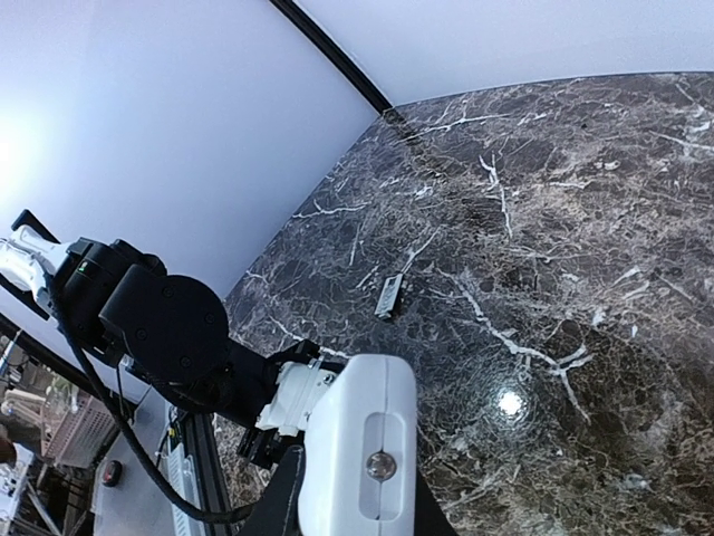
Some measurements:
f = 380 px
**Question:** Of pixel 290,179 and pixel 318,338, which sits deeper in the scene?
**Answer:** pixel 290,179

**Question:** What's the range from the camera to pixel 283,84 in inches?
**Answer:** 32.2 inches

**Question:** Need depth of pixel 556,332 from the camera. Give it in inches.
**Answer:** 10.0 inches

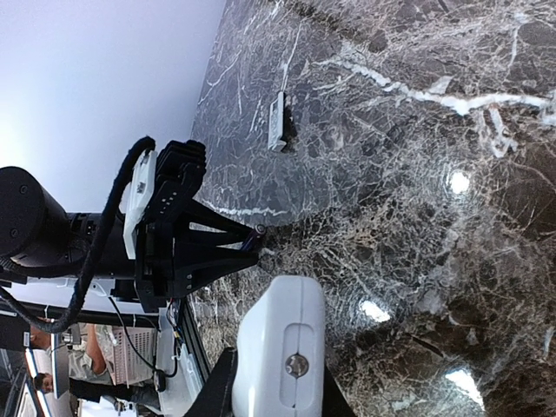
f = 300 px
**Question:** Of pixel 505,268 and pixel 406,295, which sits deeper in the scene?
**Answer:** pixel 406,295

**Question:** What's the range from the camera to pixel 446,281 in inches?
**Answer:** 4.1 inches

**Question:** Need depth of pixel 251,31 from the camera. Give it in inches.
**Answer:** 15.0 inches

